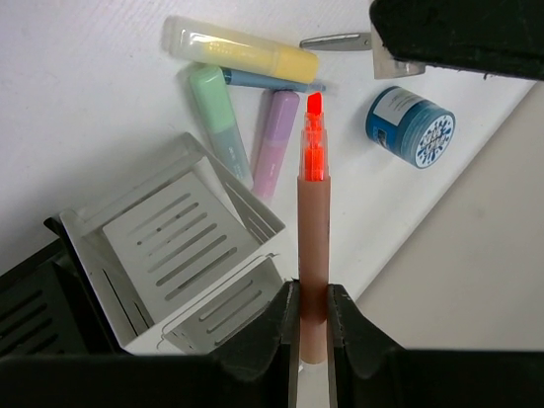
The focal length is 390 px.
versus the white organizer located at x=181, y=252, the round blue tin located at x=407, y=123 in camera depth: farther
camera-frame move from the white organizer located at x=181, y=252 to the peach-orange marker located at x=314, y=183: 8 centimetres right, 3 centimetres up and 11 centimetres back
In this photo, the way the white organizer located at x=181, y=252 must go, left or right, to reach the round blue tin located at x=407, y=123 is right.
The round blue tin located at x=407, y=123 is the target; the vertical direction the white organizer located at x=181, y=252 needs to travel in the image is up.
